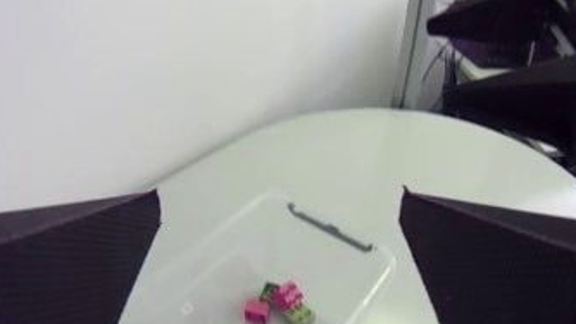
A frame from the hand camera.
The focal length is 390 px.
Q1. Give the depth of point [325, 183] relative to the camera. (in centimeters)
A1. From the lens, point [325, 183] is about 77.2cm away.

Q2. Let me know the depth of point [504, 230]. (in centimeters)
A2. Point [504, 230] lies at roughly 6.4cm from the camera.

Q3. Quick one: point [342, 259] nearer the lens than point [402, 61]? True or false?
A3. True

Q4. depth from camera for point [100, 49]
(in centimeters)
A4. The z-distance from the camera to point [100, 49] is 54.6cm.

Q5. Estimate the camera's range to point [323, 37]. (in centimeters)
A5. Point [323, 37] appears at a camera distance of 100.4cm.

